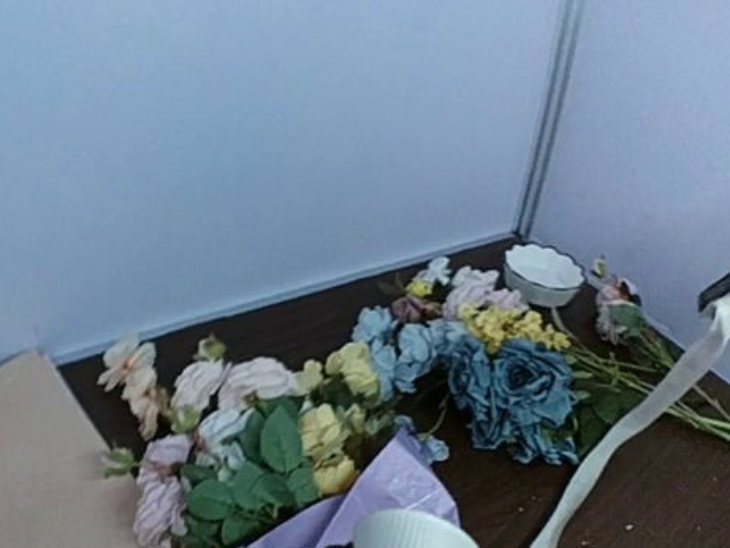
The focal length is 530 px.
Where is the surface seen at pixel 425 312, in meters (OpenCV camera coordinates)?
(0.080, 0.051, 0.700)

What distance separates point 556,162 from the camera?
0.970 m

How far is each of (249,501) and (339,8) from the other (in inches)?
22.52

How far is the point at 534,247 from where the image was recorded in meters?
0.883

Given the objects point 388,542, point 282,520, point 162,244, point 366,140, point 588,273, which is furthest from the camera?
point 588,273

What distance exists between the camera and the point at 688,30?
2.224 ft

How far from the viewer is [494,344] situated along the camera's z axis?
571mm

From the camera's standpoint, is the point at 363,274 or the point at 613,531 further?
the point at 363,274

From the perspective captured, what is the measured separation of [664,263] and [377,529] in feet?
2.968

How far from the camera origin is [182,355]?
64.0cm

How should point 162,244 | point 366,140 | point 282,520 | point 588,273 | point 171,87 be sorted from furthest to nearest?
1. point 588,273
2. point 366,140
3. point 162,244
4. point 171,87
5. point 282,520

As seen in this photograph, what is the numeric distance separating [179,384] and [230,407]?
0.195ft

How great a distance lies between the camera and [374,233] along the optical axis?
847 mm

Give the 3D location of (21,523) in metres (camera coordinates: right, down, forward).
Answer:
(-0.322, 0.232, 0.389)

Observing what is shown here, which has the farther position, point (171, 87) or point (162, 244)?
point (162, 244)

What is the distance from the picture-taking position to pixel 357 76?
68.8 centimetres

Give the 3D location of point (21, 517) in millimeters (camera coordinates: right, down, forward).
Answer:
(-325, 228, 395)

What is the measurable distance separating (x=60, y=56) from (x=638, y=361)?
83.4cm

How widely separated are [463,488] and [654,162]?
63.2 cm

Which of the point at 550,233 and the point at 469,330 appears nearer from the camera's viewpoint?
the point at 469,330

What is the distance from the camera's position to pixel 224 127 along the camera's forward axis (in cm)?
61.7

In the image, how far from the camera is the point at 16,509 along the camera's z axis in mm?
400

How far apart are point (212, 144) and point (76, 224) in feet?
0.624
